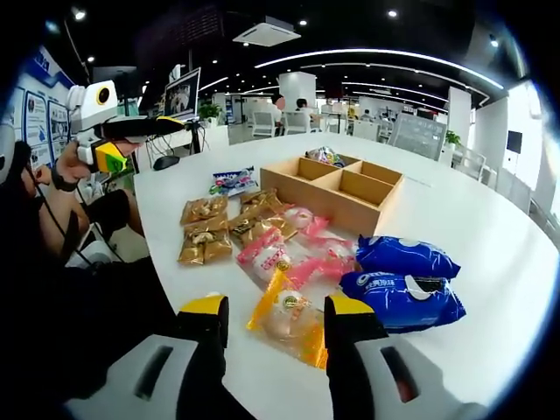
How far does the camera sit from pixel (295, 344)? 0.3 feet.
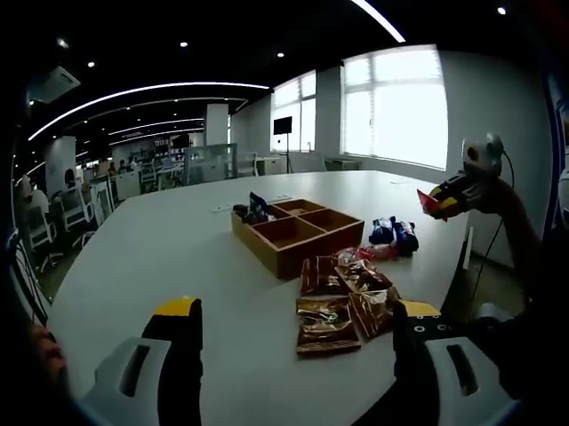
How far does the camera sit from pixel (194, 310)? 0.3 feet.
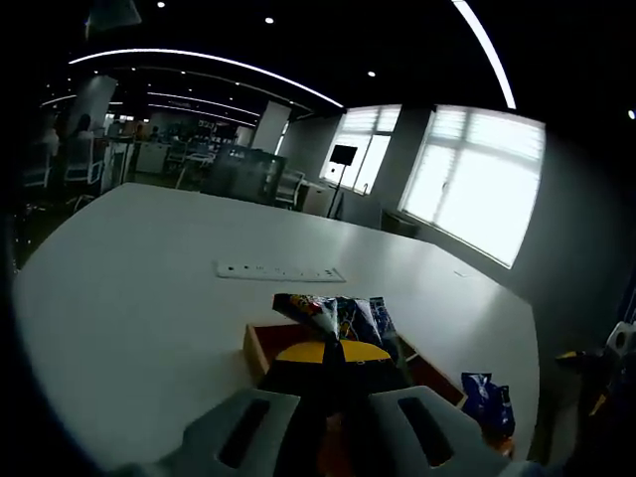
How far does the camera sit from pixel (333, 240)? 2.5 feet.
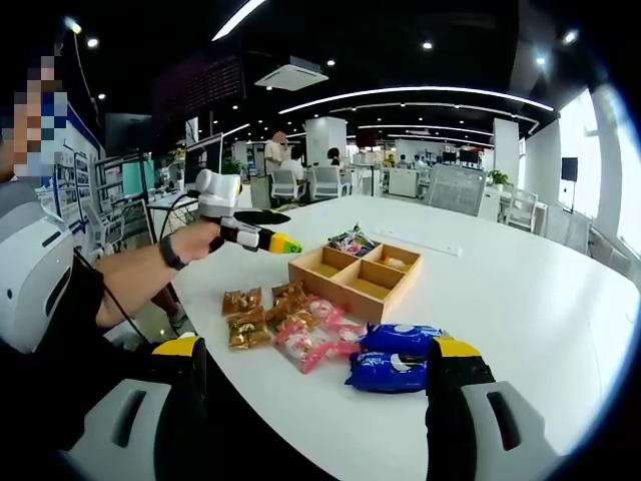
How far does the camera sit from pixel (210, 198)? 1.0 feet.
